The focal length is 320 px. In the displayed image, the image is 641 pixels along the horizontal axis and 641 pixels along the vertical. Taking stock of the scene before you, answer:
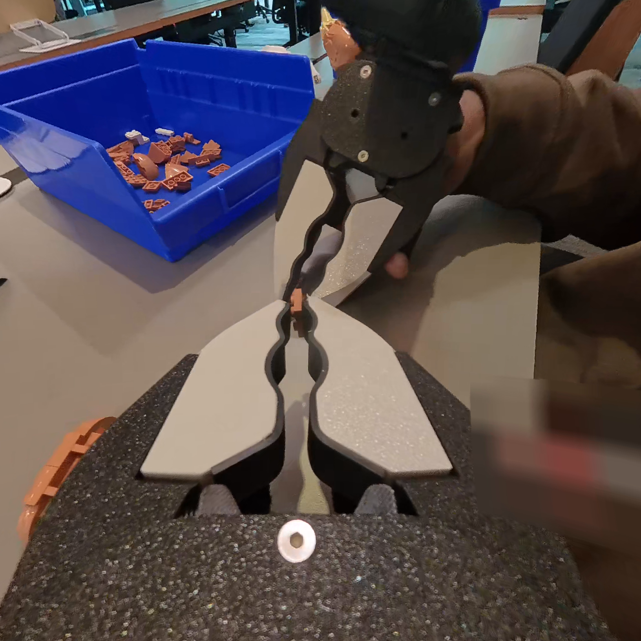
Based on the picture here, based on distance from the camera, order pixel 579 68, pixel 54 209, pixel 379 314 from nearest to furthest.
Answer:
pixel 379 314 → pixel 54 209 → pixel 579 68

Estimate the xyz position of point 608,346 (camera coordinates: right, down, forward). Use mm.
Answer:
(165, 15, 194)

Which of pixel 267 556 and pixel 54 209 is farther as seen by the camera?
pixel 54 209

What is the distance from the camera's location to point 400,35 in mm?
105

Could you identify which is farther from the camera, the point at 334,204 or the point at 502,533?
the point at 334,204

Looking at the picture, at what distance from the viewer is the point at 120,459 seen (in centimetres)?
6.3

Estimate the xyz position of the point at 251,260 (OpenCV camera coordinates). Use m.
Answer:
(-0.060, -0.052, 0.269)

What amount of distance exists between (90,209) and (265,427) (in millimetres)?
336

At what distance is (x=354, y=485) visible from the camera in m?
0.07

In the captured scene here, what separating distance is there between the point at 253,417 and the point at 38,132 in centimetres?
29.4

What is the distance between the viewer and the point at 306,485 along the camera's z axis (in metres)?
0.16

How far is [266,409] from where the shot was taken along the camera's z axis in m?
0.08

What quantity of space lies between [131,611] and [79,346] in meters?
0.23

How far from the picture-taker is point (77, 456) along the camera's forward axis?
0.482 feet

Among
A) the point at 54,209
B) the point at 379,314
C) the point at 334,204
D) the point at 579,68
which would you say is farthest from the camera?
the point at 579,68

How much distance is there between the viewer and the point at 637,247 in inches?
7.57

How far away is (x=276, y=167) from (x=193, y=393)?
0.894 feet

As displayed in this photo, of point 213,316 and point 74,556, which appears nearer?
point 74,556

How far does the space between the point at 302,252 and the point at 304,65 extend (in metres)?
0.21

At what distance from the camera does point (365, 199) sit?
7.40 inches

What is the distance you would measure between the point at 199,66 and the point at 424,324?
0.38 m

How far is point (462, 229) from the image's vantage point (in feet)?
0.95

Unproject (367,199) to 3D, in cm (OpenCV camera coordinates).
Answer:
(2.7, -7.1, 18.7)
